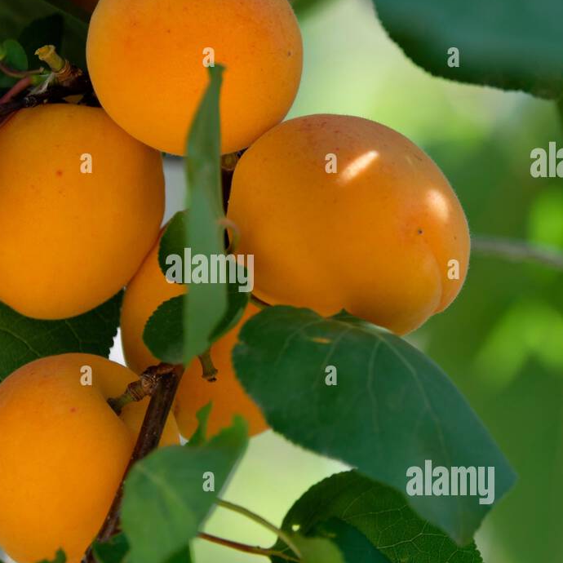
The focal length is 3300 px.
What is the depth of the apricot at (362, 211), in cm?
61.9
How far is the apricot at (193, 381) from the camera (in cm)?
64.1
